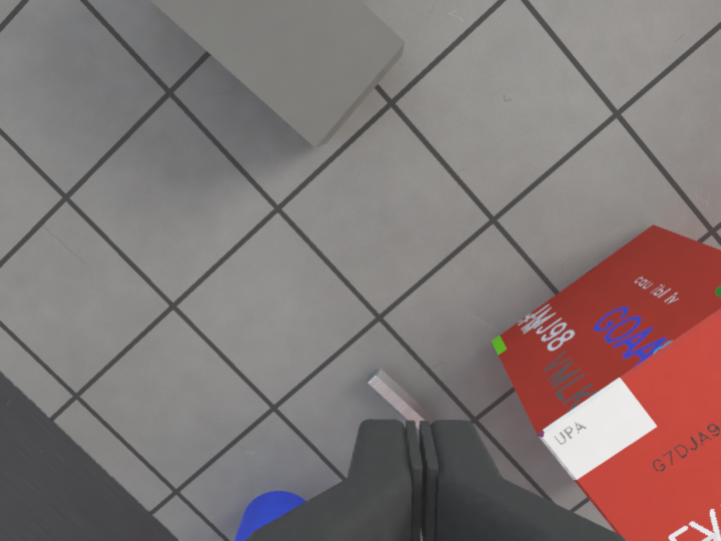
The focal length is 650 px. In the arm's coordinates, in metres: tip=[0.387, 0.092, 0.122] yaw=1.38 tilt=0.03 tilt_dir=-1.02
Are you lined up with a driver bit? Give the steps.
Driver bit: pixel (398, 398)
Where the gripper would land: (402, 310)
Error right in the picture ≈ -0.001 m
Error up in the picture ≈ -0.031 m
Picture right, in the arm's axes = (cos(yaw), sin(yaw)) = (cos(1.38), sin(1.38)) = (0.190, 0.982)
Picture up, in the arm's axes = (-sin(yaw), cos(yaw)) = (-0.982, 0.190)
Move = error right * picture right + error up * picture up = -0.001 * (0.190, 0.982) + (-0.031) * (-0.982, 0.190) = (0.030, -0.007) m
Target = tip + move = (0.387, 0.092) + (0.030, -0.007) = (0.417, 0.085) m
Distance to move = sqrt(0.030^2 + (-0.007)^2) = 0.031 m
Lined up (within 0.02 m)? 0.031 >= 0.02, so no
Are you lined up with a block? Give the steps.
Block: pixel (295, 53)
Where the gripper would land: (402, 310)
Error right in the picture ≈ -0.032 m
Error up in the picture ≈ 0.087 m
Picture right, in the arm's axes = (cos(yaw), sin(yaw)) = (cos(1.38), sin(1.38)) = (0.190, 0.982)
Picture up, in the arm's axes = (-sin(yaw), cos(yaw)) = (-0.982, 0.190)
Move = error right * picture right + error up * picture up = -0.032 * (0.190, 0.982) + 0.087 * (-0.982, 0.190) = (-0.092, -0.015) m
Target = tip + move = (0.387, 0.092) + (-0.092, -0.015) = (0.295, 0.077) m
Distance to move = sqrt((-0.092)^2 + (-0.015)^2) = 0.093 m
Lined up (within 0.02 m)? 0.093 >= 0.02, so no
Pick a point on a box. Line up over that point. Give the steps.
Box: pixel (632, 385)
Where the gripper would land: (402, 310)
Error right in the picture ≈ 0.055 m
Error up in the picture ≈ 0.004 m
Picture right, in the arm's axes = (cos(yaw), sin(yaw)) = (cos(1.38), sin(1.38)) = (0.190, 0.982)
Picture up, in the arm's axes = (-sin(yaw), cos(yaw)) = (-0.982, 0.190)
Move = error right * picture right + error up * picture up = 0.055 * (0.190, 0.982) + 0.004 * (-0.982, 0.190) = (0.007, 0.055) m
Target = tip + move = (0.387, 0.092) + (0.007, 0.055) = (0.394, 0.147) m
Distance to move = sqrt(0.007^2 + 0.055^2) = 0.055 m
Lined up before the move (within 0.02 m)? 0.055 >= 0.02, so no
